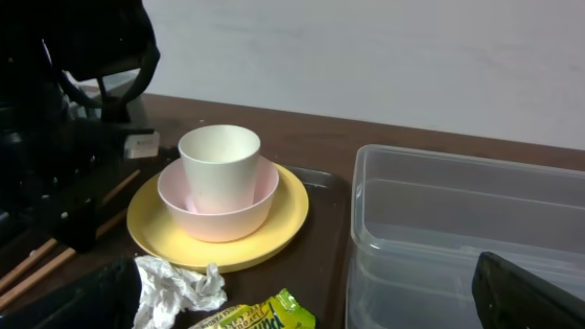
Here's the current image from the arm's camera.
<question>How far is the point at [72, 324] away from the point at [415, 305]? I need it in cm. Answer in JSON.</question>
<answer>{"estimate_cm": 20.5}</answer>
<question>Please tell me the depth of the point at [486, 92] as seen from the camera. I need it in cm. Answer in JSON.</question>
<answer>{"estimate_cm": 51.4}</answer>
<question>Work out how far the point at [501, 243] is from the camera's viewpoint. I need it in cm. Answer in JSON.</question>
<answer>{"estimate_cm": 32.6}</answer>
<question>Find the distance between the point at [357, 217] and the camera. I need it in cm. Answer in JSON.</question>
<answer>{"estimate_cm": 22.4}</answer>
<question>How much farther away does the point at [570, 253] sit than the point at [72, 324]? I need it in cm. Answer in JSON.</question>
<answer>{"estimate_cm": 24.5}</answer>
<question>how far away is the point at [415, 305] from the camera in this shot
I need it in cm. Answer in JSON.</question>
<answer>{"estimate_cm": 22.2}</answer>
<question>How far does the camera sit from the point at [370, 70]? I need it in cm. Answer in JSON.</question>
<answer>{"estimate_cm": 54.5}</answer>
